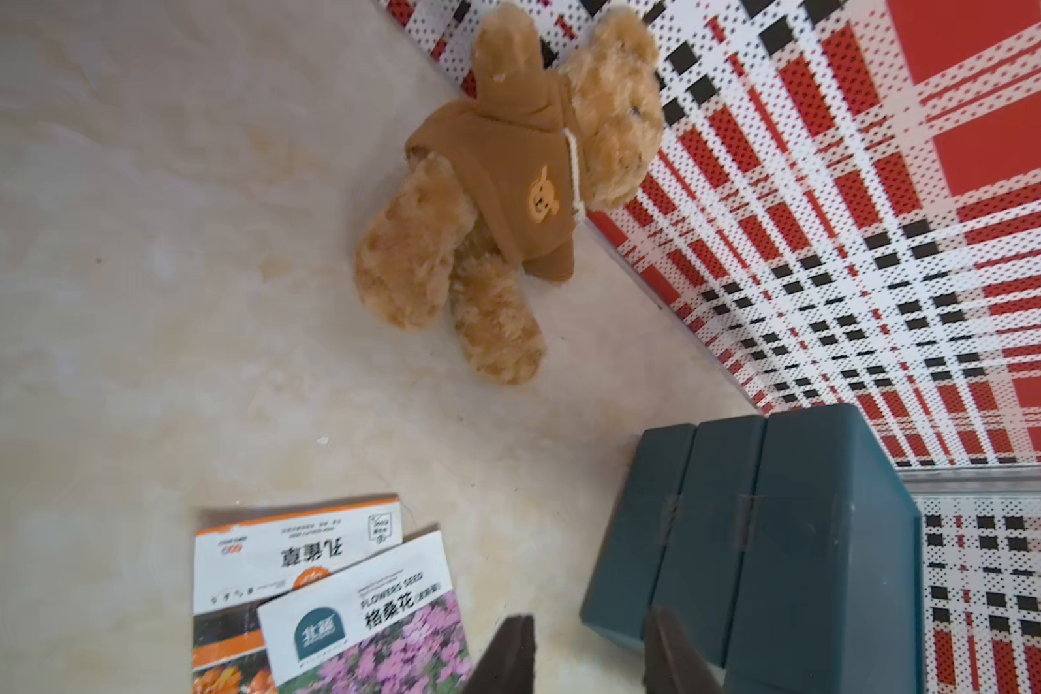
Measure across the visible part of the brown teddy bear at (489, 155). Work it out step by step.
Real size ≈ 13.6 cm
Edge pixels: (426, 120), (586, 209)
Size in the image = √((586 - 426)² + (209 - 120)²) = 183 px
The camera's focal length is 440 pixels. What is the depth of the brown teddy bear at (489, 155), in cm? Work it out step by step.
Depth = focal length × real size / size in the image = 440 × 13.6 / 183 = 32.7 cm
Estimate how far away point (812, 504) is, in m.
0.321
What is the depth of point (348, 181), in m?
0.336
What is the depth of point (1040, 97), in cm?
32.0
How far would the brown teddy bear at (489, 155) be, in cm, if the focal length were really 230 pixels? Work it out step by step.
Depth = focal length × real size / size in the image = 230 × 13.6 / 183 = 17.1 cm
